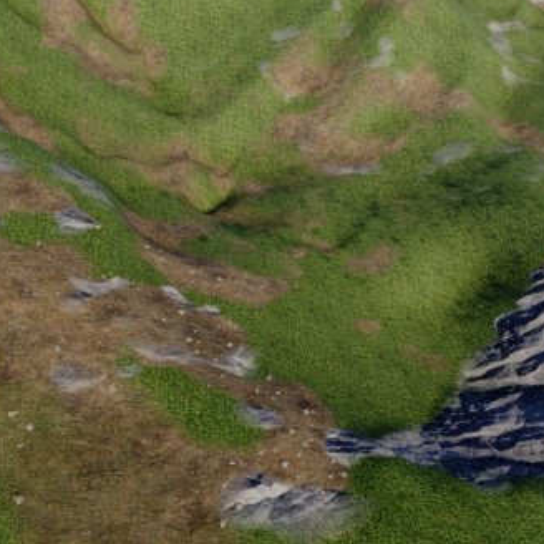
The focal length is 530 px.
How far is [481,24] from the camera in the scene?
58.9 meters

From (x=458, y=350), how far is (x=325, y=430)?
13.7 metres

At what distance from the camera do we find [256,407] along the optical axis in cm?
2091

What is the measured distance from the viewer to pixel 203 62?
50.4 meters

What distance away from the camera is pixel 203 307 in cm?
2687

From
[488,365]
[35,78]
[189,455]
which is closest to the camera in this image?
[189,455]

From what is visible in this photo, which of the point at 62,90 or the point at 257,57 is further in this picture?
the point at 257,57

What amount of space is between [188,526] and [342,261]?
23.0 metres

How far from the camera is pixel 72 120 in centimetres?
4002

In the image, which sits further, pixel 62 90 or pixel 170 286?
pixel 62 90

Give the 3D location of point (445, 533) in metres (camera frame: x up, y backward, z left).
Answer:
(-9.12, -16.94, -6.07)

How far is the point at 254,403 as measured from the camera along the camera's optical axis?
69.1 feet

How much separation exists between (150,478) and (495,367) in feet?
71.3

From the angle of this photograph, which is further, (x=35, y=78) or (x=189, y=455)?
(x=35, y=78)

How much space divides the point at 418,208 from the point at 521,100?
20855 millimetres

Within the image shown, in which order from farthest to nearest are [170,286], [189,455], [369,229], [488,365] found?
1. [369,229]
2. [488,365]
3. [170,286]
4. [189,455]

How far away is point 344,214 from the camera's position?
3973cm

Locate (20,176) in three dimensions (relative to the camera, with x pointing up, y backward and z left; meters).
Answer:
(4.31, -27.84, 12.13)

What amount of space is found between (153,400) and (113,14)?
136 ft

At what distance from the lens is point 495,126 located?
49.5 metres

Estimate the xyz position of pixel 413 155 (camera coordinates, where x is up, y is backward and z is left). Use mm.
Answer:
(9365, -46534, -11991)

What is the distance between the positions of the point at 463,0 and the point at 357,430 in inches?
2137

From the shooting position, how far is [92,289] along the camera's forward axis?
76.2 ft
